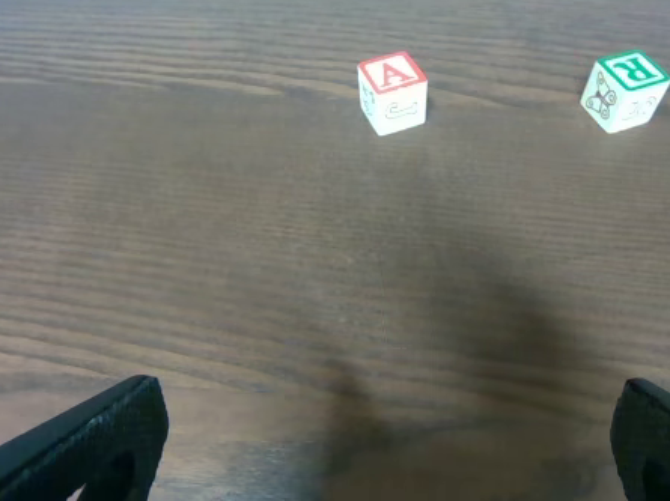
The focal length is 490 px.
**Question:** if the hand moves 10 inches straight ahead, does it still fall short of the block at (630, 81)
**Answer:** Nope

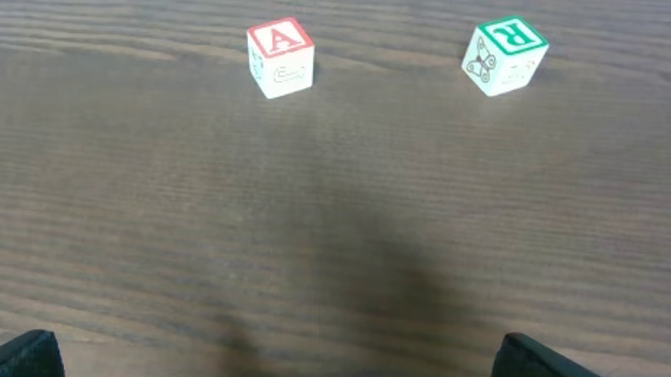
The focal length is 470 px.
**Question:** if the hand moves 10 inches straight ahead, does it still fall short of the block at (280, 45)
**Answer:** Nope

